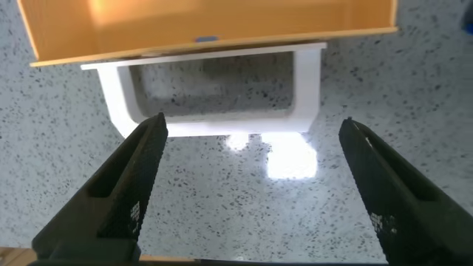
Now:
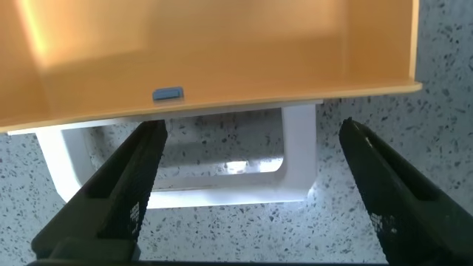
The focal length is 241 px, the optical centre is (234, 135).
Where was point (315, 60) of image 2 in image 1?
out of view
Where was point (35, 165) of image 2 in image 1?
[69, 75]
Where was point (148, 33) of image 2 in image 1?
out of view
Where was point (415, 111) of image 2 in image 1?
[405, 35]
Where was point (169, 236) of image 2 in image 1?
[182, 147]
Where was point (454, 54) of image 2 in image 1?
out of view
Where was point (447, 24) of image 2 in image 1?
out of view
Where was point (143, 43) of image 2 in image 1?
out of view
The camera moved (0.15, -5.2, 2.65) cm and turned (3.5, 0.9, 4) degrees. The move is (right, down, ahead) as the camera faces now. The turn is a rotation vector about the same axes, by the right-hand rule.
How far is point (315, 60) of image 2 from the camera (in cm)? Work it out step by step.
Match in image 1: out of view, so can't triangulate
Depth by eye ≈ 13.9 cm
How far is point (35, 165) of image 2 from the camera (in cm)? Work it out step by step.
Match in image 1: (69, 75)
Lens distortion: small
Without the rotation = (69, 75) rotated by (-3.5, -0.9, -4) degrees = (62, 102)
Disparity in y = 102 - 165 = -63 px
Pixels from centre = 102 - 135 = -33 px
Depth = (focal length · move down - pixels from centre · move ahead) / disparity = (241 · (-5.2) - (-33) · 2.65) / (-63) = (-1253.2 - (-87.45)) / (-63) = -1165.75 / (-63) = 18.5 cm
